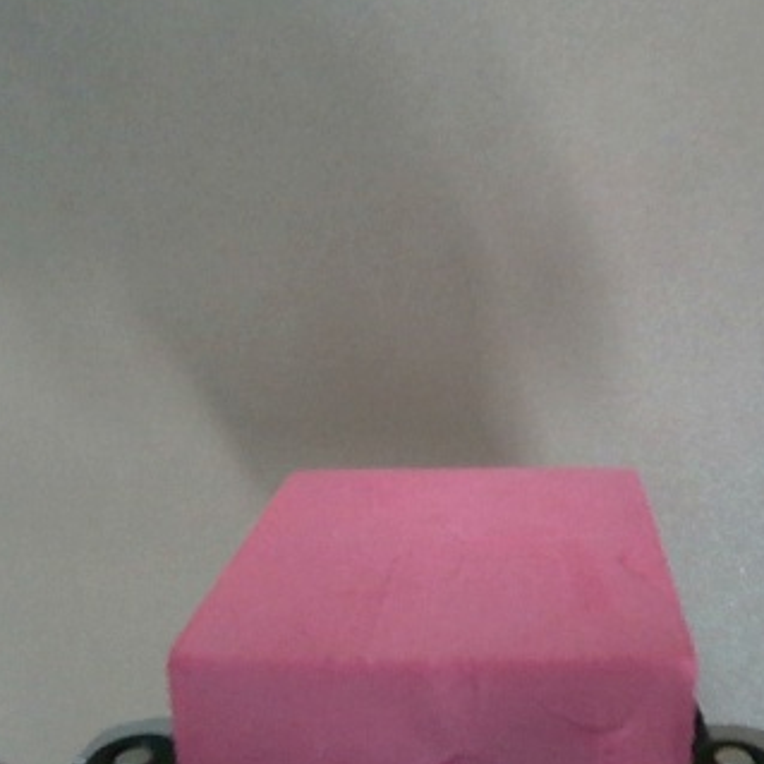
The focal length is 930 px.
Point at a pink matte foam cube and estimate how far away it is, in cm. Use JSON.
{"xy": [429, 678], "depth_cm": 10.6}
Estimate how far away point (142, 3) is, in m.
0.21
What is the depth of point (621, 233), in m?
0.22
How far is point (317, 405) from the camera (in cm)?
22.8
